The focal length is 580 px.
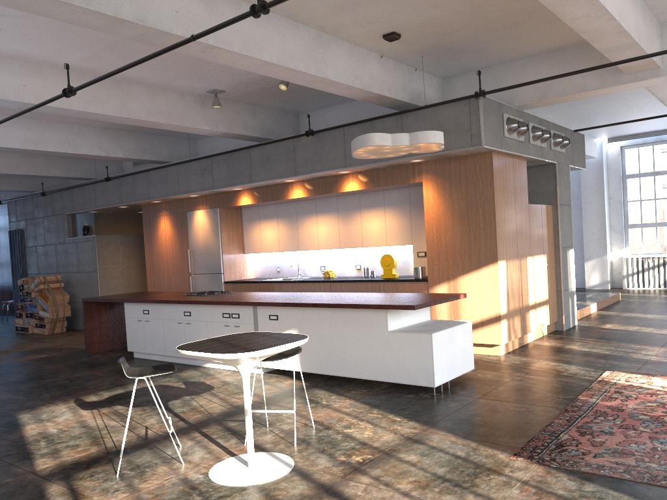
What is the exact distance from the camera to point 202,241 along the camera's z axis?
11.2m

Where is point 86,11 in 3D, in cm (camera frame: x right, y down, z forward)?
(-203, -188, 431)

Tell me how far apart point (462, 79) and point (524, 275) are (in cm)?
297

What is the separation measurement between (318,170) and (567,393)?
4.83 metres

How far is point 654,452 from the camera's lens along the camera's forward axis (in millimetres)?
4100

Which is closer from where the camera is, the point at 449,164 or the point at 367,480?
the point at 367,480

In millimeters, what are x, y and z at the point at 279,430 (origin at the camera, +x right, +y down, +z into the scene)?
(-701, 1489, 5129)

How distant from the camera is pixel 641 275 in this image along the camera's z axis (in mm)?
14774

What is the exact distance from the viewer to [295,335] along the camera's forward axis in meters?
4.38

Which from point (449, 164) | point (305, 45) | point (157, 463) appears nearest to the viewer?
point (157, 463)

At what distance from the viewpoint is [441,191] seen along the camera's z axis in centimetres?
802

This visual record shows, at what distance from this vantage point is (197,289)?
11.4 m

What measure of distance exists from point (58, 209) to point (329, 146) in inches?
332

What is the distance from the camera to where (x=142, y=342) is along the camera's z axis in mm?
9000

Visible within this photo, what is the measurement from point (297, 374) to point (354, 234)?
123 inches

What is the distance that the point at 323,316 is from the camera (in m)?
6.70

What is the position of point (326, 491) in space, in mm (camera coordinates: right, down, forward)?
(-205, 1505, 3785)

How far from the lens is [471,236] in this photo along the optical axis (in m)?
7.79

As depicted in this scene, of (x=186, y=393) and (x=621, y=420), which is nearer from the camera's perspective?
(x=621, y=420)

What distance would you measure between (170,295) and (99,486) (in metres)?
5.28

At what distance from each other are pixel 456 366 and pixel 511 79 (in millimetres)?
4126

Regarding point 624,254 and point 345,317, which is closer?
point 345,317

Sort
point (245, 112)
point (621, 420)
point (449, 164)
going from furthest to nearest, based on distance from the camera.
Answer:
point (245, 112) → point (449, 164) → point (621, 420)
